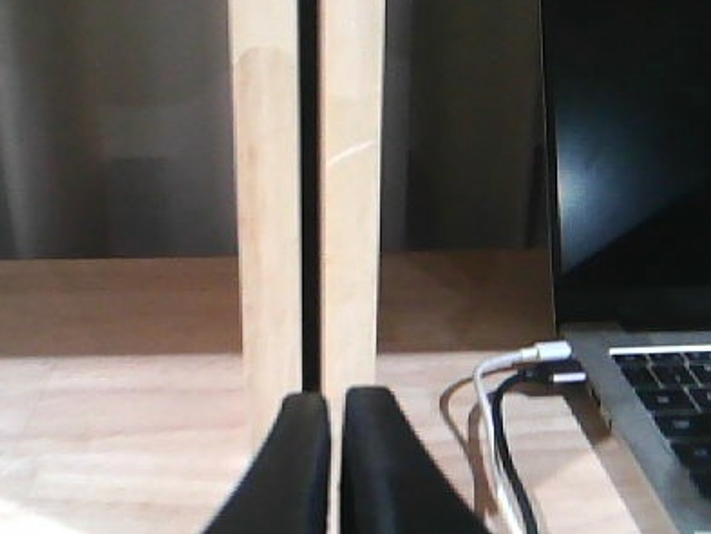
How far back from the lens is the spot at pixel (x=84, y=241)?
Estimated at 65.5 cm.

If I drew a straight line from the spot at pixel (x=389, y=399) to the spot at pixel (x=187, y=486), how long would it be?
Straight line: 28.6 cm.

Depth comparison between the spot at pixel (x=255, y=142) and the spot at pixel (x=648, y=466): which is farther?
the spot at pixel (x=648, y=466)

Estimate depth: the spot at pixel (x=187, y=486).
37.7 cm or so.

